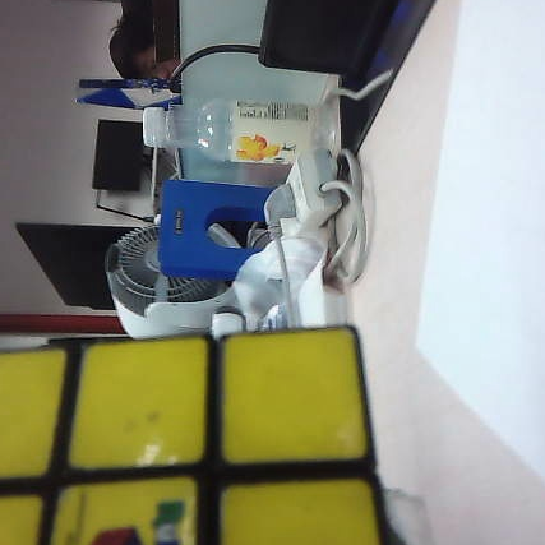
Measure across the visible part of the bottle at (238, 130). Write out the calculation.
True size ~ 6.2 cm
Edge pixels: (236, 161), (240, 100)
Apparent size = sqrt((240 - 236)**2 + (161 - 100)**2) = 61 px
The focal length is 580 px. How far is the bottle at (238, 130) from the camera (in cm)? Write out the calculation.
Depth = focal length * true size / apparent size = 580 * 6.2 / 61 = 59.0 cm
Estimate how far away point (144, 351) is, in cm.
7.7
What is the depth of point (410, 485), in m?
0.384
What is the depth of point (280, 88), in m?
0.634
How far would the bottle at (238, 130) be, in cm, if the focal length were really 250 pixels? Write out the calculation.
Depth = focal length * true size / apparent size = 250 * 6.2 / 61 = 25.4 cm
